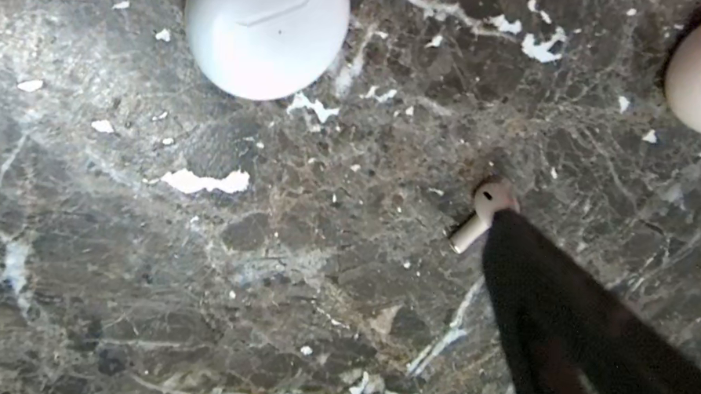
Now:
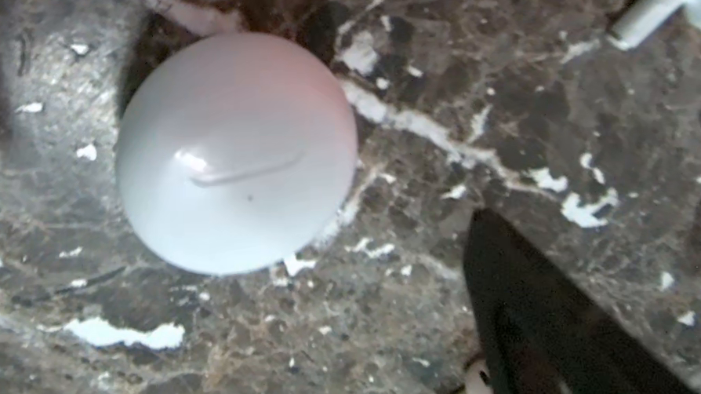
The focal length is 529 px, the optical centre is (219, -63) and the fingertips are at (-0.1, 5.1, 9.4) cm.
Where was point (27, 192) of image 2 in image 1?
[125, 70]
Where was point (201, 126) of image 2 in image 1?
out of view
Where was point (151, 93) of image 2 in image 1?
out of view
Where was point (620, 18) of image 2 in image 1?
out of view
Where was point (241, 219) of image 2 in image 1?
[275, 49]
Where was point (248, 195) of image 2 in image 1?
[277, 30]
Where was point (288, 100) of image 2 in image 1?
out of view
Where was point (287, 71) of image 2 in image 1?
out of view
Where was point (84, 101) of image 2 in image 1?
out of view
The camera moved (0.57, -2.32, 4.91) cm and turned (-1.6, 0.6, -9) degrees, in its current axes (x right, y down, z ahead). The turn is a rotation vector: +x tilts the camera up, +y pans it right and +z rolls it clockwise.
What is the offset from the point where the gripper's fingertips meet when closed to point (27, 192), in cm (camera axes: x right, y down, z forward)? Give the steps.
Match in image 1: (125, 70)
Lens distortion: small
With the camera's turn undone = (125, 70) rotated by (1.6, -0.6, 9) degrees = (101, 38)
Parallax in y = 38 - 192 = -154 px
Pixels from centre = 38 - (-63) = 101 px
Depth = (focal length * move down - pixels from centre * move ahead) / parallax = (529 * (-2.32) - 101 * 4.91) / (-154) = (-1227.28 - 495.91) / (-154) = -1723.19 / (-154) = 11.2 cm
Right of the camera: about -4.1 cm
Down from the camera: about 5.1 cm
From the fingertips = (right, down, depth) - fingertips = (-4.1, 5.1, 11.2) - (-0.1, 5.1, 9.4) = (-4.0, 0.0, 1.8) cm
If I closed now, would that point be between the fingertips? no
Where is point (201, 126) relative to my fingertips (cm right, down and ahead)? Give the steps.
Match in image 1: out of view, so can't triangulate
Depth: about 9.8 cm
Right of the camera: about -0.3 cm
Down from the camera: about 3.3 cm
From the fingertips = (right, down, depth) - fingertips = (-0.3, 3.3, 9.8) - (-0.1, 5.1, 9.4) = (-0.2, -1.8, 0.4) cm
If I closed now, would that point be between the fingertips? maybe
